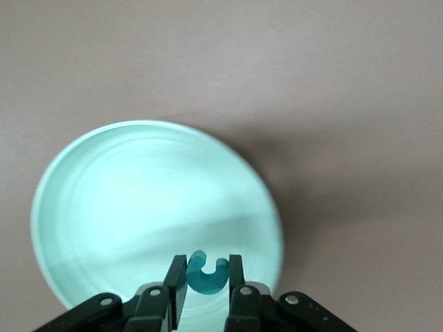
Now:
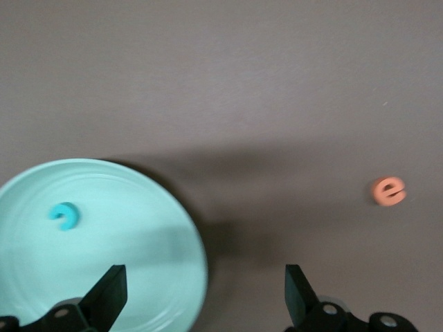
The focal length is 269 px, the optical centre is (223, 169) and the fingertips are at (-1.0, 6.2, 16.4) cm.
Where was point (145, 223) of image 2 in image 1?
[213, 199]
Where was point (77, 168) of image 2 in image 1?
[135, 132]
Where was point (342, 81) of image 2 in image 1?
out of view
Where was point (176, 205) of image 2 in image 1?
[251, 177]
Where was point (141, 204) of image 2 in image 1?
[208, 175]
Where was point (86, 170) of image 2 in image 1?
[145, 135]
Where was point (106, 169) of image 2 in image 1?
[167, 132]
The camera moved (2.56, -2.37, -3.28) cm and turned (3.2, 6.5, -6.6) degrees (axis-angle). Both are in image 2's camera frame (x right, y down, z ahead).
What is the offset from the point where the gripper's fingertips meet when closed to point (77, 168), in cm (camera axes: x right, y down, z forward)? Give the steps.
In image 1: (135, 132)
Lens distortion: small
With the camera's turn undone = (135, 132) rotated by (-3.2, -6.5, 6.6) degrees = (105, 134)
Disparity in y = 134 − 168 = -34 px
Pixels from centre = 134 − 169 = -35 px
Depth = (focal length × move down − pixels from centre × move ahead) ÷ disparity = (269 × (-2.37) − (-35) × (-3.28)) ÷ (-34) = (-637.53 − 114.8) ÷ (-34) = -752.33 ÷ (-34) = 22.1 cm
Right of the camera = (x − centre x) × depth ÷ focal length = (77 − 223) × 22.1 ÷ 269 = -12.0 cm
Down from the camera = (y − centre y) × depth ÷ focal length = (168 − 169) × 22.1 ÷ 269 = -0.1 cm
Offset = (right, down, depth) − fingertips = (-12.0, -0.1, 22.1) − (-1.0, 6.2, 16.4) = (-11.0, -6.3, 5.7) cm
Between the fingers? no
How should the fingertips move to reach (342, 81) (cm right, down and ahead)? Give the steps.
In image 1: out of view, so can't triangulate
Estimated depth ≈ 22.7 cm
Right of the camera = (x − centre x) × depth ÷ focal length = (342 − 223) × 22.7 ÷ 269 = 10.0 cm
Down from the camera = (y − centre y) × depth ÷ focal length = (81 − 169) × 22.7 ÷ 269 = -7.4 cm
Offset = (right, down, depth) − fingertips = (10.0, -7.4, 22.7) − (-1.0, 6.2, 16.4) = (11.0, -13.6, 6.3) cm
Between the fingers? no
